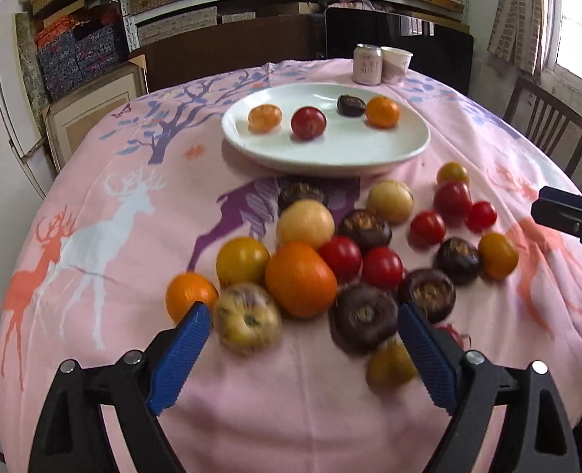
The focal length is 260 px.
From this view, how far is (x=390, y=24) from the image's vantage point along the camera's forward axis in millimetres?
1846

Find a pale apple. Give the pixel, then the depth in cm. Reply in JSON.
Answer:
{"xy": [247, 322], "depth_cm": 13.1}

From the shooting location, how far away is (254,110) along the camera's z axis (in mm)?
298

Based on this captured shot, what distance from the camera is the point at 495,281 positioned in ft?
0.528

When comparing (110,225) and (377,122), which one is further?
(377,122)

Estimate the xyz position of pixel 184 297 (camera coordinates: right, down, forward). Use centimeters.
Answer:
(-6.5, 3.7, 14.4)

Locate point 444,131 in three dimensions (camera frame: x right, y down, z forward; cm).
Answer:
(23.9, -16.7, 33.0)

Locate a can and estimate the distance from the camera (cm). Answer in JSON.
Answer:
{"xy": [367, 63], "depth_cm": 43.8}

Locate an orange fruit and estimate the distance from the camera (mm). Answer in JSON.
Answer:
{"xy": [265, 118], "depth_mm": 294}

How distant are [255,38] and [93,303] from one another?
4.099 feet

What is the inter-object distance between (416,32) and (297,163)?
9.664ft

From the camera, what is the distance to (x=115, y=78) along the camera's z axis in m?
0.828

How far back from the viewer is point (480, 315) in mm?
146

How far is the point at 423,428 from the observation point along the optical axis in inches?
4.05

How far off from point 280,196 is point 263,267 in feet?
0.262

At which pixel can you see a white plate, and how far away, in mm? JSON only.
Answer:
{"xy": [349, 148], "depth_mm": 282}

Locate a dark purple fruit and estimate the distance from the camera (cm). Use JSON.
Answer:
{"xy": [361, 322], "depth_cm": 13.9}

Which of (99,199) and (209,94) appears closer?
(99,199)

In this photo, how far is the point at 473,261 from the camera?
0.158m

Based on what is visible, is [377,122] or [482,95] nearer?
[377,122]

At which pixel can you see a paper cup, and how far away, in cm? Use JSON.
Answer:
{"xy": [395, 65], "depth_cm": 43.7}

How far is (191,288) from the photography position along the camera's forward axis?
0.148 m

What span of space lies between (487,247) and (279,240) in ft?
0.537
